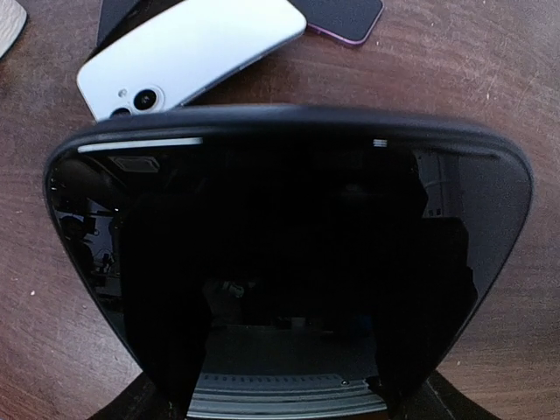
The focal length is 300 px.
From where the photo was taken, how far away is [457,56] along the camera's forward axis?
0.689ft

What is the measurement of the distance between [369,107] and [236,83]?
0.316 ft

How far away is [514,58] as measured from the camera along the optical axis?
0.705 ft

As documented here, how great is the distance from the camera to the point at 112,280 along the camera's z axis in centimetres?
5.0

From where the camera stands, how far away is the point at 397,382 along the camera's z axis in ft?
0.237

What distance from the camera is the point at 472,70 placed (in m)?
0.208

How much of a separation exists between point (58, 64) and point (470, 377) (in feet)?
1.458

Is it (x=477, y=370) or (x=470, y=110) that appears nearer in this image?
(x=477, y=370)

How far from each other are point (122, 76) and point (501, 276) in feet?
0.955

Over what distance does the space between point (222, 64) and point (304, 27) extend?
0.197 feet

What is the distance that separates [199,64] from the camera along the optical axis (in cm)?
15.4

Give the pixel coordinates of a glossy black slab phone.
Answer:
(289, 262)

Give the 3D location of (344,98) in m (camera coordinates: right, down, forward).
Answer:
(0.042, -0.078, 0.198)

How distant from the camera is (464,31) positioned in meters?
0.217

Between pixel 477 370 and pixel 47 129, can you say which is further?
pixel 47 129

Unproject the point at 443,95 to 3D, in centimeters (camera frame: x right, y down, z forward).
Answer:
(12.6, -8.9, 20.1)

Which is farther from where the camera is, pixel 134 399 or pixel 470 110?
pixel 470 110

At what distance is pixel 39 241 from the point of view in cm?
17.6
